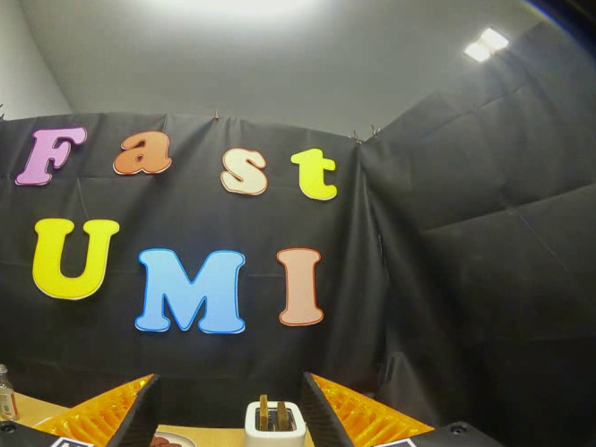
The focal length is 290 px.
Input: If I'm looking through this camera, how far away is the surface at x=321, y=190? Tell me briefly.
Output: Roughly 4.2 feet from the viewpoint.
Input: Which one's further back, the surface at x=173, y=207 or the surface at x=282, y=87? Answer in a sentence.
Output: The surface at x=282, y=87 is farther.
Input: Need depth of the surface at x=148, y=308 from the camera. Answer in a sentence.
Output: I'd estimate 2.7 feet.
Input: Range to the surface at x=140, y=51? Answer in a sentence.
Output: The depth is 6.7 feet.
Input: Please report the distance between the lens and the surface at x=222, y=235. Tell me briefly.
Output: Roughly 3.4 feet.
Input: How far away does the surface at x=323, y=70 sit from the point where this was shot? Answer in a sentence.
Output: It's roughly 8.1 feet from the lens.
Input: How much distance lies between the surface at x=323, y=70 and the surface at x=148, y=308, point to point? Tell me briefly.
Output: Straight line: 9.0 feet.
